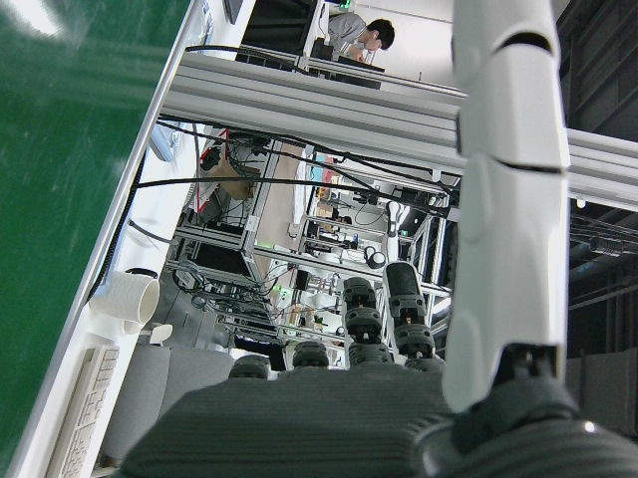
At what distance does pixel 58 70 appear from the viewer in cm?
18.8

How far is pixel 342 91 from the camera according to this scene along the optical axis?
46.1cm

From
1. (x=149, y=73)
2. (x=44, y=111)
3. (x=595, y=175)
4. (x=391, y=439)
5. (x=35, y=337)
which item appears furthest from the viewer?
(x=595, y=175)

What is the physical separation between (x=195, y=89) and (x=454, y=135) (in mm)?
259

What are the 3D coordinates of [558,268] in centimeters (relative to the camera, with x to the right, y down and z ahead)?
(3.5, 0.4, 6.8)

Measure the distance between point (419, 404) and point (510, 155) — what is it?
0.049 metres

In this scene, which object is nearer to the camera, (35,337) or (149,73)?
(35,337)

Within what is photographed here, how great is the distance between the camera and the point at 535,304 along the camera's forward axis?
2.63 inches

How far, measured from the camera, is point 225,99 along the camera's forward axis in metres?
0.460

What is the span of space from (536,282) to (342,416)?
0.135 feet

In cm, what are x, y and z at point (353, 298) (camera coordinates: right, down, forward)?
(1.6, 2.8, 23.0)

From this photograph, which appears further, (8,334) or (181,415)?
(8,334)

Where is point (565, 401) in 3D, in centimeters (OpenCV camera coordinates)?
(3.5, 2.3, 6.6)

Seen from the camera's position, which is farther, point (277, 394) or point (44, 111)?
point (44, 111)

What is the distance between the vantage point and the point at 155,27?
26.9cm

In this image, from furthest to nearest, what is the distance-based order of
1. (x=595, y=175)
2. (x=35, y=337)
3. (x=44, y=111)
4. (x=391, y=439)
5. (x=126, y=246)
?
1. (x=126, y=246)
2. (x=595, y=175)
3. (x=35, y=337)
4. (x=44, y=111)
5. (x=391, y=439)

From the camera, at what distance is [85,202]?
0.235 m

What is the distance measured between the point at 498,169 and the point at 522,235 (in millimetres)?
11

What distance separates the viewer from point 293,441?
0.257 feet

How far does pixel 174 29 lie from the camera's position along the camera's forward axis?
0.987 feet

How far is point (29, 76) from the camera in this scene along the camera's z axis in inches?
6.77

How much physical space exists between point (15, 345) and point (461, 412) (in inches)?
8.08

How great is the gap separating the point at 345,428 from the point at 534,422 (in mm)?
31
